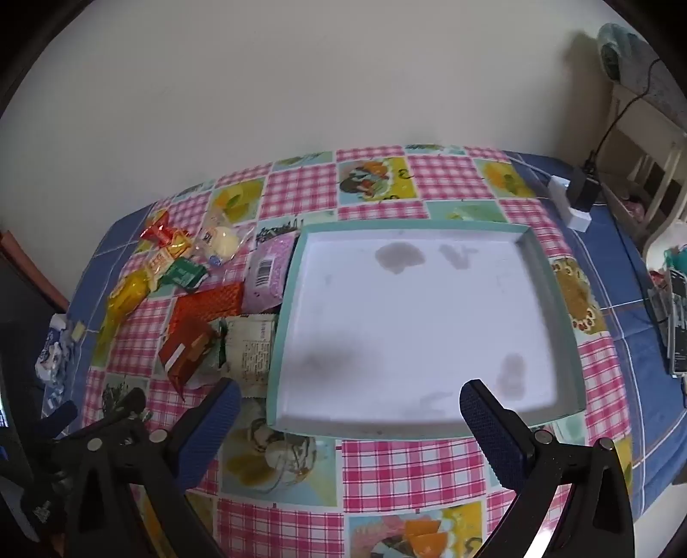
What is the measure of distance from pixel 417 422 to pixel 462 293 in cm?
14.1

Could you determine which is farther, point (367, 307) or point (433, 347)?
point (367, 307)

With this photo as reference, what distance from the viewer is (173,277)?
0.31 m

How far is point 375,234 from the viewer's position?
1.023ft

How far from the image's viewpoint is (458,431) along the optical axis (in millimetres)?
195

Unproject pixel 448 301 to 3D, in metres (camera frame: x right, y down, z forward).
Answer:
(0.105, -0.001, 0.261)

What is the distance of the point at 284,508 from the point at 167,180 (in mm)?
655

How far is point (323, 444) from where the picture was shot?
208 millimetres

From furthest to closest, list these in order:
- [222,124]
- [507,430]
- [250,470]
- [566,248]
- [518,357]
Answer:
[222,124] → [566,248] → [518,357] → [250,470] → [507,430]

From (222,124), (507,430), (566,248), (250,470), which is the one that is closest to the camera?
(507,430)

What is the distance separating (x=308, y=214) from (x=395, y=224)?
135 millimetres

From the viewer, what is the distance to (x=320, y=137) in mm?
423

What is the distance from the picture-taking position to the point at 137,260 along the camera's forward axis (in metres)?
0.39

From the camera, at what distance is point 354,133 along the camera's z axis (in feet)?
1.37

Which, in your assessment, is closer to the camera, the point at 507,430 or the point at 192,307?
the point at 507,430

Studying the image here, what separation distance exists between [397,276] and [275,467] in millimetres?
231

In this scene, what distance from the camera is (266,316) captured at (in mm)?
263

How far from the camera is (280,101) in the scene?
1.174 ft

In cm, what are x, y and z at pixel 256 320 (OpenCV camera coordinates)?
(-9.2, 1.9, 25.5)

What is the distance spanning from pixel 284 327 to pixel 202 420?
177mm

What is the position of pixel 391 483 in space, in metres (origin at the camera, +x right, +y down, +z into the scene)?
(0.036, 0.152, 0.181)

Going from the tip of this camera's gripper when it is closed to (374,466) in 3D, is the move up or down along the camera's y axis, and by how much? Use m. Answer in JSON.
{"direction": "down", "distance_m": 0.102}

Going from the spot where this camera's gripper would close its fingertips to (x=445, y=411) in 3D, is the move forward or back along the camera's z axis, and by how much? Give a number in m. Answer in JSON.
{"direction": "forward", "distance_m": 0.077}

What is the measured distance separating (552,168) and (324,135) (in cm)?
48.7

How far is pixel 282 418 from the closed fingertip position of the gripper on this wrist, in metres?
0.13

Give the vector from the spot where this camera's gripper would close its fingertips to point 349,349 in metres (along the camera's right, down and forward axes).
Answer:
(0.000, 0.008, 0.120)

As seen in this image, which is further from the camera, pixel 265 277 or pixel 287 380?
pixel 265 277
